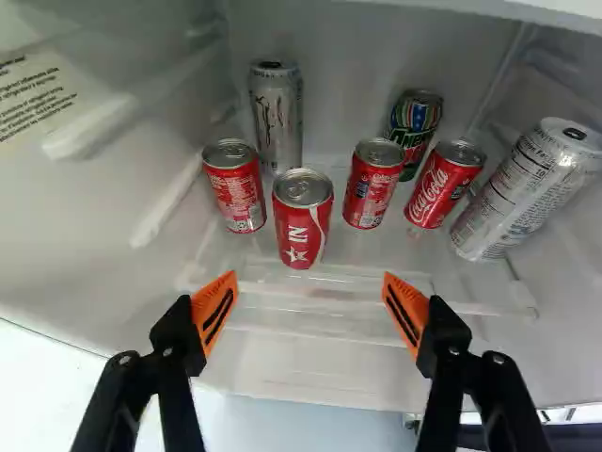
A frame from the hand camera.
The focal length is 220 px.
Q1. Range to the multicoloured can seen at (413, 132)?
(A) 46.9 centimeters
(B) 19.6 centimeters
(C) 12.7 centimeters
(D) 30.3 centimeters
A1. D

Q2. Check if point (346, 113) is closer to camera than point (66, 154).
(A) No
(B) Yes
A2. A

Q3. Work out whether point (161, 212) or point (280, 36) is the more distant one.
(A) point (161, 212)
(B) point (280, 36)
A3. B

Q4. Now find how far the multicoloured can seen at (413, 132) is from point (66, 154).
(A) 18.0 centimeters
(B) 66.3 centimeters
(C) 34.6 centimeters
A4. C

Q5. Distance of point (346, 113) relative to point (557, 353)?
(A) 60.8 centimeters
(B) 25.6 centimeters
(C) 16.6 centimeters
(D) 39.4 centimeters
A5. D

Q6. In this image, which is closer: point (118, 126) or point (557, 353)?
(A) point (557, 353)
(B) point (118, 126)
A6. B

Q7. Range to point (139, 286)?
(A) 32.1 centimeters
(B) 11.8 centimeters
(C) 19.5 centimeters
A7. C

